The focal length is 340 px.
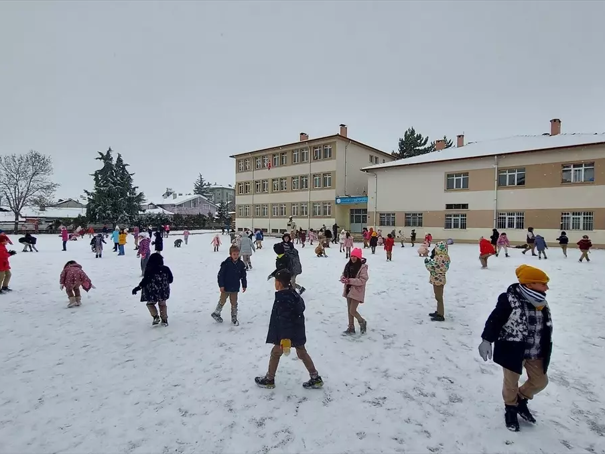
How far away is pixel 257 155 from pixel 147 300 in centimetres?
4105

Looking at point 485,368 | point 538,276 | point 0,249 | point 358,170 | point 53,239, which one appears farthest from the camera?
point 358,170

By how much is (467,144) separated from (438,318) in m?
33.0

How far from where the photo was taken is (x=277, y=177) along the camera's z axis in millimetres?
44359

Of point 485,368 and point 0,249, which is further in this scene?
point 0,249

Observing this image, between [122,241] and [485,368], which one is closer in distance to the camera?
[485,368]

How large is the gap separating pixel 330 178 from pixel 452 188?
13.3m

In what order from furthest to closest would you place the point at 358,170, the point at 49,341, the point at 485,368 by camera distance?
the point at 358,170
the point at 49,341
the point at 485,368

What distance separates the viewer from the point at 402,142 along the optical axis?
53767 millimetres

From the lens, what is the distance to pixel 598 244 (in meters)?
25.0

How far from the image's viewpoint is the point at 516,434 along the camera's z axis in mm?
3856

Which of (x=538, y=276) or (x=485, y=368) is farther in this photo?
(x=485, y=368)

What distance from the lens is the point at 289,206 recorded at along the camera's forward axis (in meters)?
42.9

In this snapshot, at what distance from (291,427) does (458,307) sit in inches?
251

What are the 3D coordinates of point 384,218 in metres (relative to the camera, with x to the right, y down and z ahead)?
(8.38, -0.84, 35.19)

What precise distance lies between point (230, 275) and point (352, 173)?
3458 centimetres

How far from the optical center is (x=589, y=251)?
2276 centimetres

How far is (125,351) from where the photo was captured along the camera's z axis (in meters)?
6.08

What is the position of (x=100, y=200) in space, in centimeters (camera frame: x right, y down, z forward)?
(-2744, -367, 4634)

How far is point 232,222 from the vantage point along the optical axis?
2282 inches

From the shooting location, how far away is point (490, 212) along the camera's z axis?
29.3 metres

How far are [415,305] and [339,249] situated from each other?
51.9 feet

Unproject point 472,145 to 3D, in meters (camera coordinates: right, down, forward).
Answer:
(16.80, -8.10, 34.25)
